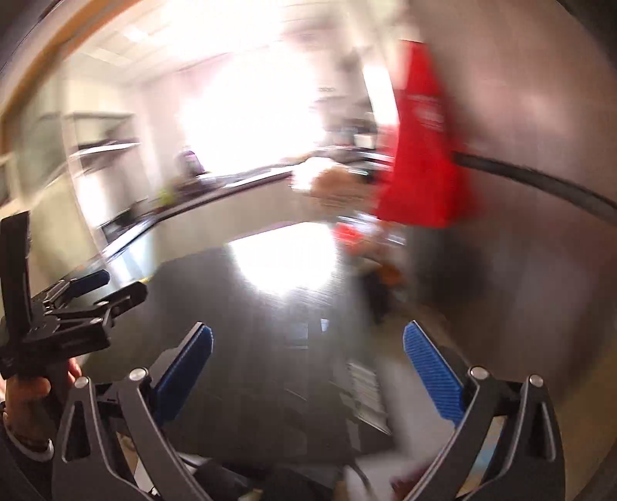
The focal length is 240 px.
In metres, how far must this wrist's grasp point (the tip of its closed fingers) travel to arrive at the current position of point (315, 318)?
0.260

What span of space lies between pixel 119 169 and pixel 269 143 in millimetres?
1680

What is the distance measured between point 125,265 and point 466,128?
6.577ft

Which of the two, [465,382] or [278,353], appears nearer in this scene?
[465,382]

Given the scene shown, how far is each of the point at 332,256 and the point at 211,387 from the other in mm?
383

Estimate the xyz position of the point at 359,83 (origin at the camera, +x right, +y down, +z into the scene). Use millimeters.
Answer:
(493, -1732, 1865)

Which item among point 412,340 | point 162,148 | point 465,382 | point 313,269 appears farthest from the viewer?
point 162,148

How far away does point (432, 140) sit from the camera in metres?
0.674

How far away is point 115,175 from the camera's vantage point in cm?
174.5

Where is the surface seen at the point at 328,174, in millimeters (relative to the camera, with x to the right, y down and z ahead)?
(85, -369, 1017)

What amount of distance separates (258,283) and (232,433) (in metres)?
0.342

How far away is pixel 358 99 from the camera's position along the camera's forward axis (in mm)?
2069

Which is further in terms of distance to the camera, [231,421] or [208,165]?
[208,165]

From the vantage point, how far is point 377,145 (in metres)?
1.822

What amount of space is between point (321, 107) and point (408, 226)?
182.0 cm

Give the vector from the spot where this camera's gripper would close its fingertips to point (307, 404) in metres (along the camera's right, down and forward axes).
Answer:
(-0.004, 0.139, 0.115)

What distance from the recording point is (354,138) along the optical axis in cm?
198.6

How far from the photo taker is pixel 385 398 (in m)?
0.227

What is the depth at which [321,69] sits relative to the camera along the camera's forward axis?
5.971ft

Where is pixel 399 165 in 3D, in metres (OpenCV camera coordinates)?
(0.328, -0.335, 0.781)

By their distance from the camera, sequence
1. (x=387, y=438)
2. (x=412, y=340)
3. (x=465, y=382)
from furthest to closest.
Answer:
1. (x=387, y=438)
2. (x=412, y=340)
3. (x=465, y=382)

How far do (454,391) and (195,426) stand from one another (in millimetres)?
314

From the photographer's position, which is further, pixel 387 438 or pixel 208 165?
pixel 208 165

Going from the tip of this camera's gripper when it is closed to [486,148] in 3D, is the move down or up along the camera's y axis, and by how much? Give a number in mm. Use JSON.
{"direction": "up", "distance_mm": 355}

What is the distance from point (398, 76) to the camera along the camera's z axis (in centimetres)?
64.0

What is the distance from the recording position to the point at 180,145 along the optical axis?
208.0 cm

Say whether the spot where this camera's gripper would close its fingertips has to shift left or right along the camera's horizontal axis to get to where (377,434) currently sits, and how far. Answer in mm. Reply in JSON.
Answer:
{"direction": "right", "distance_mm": 70}
